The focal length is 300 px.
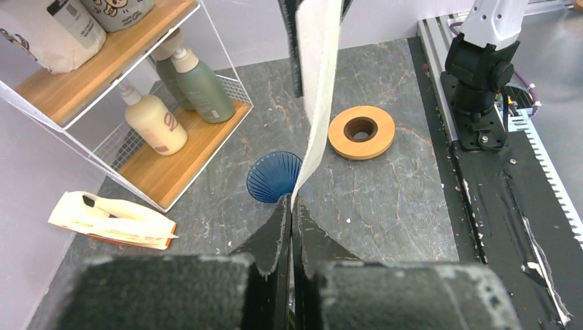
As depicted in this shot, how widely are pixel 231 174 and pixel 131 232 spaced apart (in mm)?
200

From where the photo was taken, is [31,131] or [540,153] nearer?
[540,153]

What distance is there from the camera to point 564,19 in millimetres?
617

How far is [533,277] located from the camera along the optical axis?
371mm

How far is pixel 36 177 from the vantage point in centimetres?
54.9

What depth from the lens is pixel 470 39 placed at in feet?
1.387

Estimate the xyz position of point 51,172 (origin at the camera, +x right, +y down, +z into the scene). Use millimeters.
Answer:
(-480, 14, 576)

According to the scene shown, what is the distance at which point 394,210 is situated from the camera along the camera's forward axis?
0.470m

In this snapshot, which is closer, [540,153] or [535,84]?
[540,153]

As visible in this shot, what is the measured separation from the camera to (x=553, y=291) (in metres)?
0.357

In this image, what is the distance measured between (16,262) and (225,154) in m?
0.403

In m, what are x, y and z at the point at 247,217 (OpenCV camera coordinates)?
(-0.086, 0.092, 0.527)

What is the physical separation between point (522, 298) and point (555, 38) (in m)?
0.536

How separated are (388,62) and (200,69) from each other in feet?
1.337

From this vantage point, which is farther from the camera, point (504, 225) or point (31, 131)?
point (31, 131)

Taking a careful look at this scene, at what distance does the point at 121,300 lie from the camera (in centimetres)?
3.1

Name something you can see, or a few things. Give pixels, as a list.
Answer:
- filter (318, 89)

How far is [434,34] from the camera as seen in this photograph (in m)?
0.685
